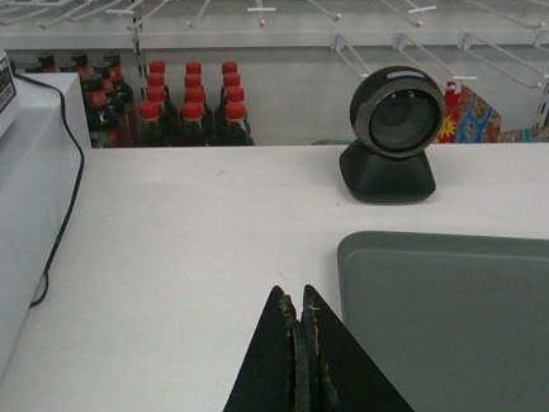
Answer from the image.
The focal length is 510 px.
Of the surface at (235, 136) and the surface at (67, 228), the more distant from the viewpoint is the surface at (235, 136).
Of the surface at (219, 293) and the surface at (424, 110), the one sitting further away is the surface at (424, 110).
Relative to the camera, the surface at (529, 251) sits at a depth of 48.2 cm.
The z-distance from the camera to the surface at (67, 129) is 46.9 cm.
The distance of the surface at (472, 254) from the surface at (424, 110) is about 14.5 cm.
